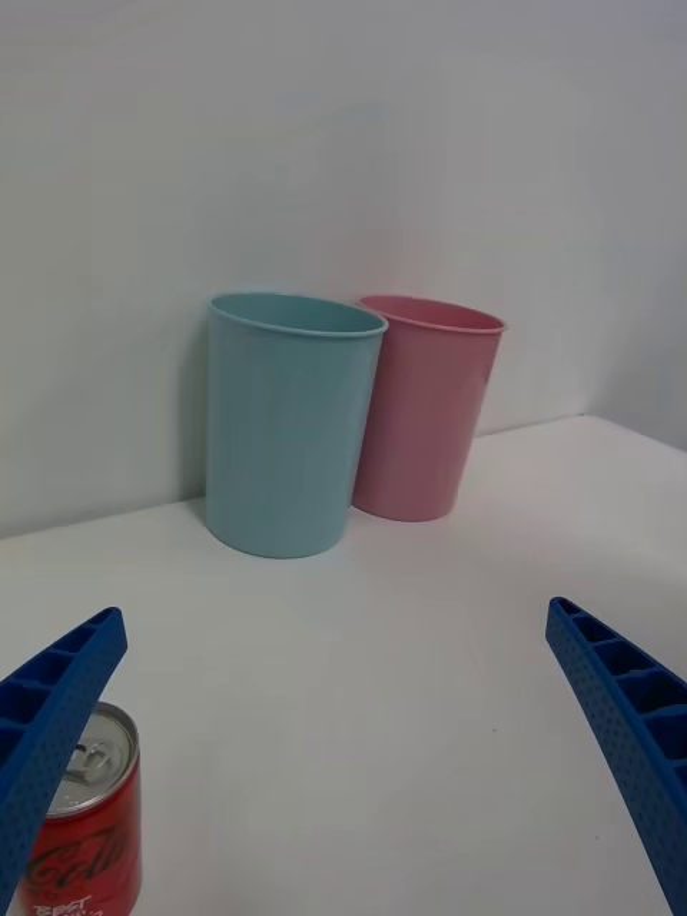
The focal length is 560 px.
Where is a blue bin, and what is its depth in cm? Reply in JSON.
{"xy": [289, 402], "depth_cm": 47.9}
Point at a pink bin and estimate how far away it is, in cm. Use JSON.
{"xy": [432, 374], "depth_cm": 56.0}
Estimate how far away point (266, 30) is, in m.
0.471
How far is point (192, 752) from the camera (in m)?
0.345
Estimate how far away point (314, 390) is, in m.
0.477
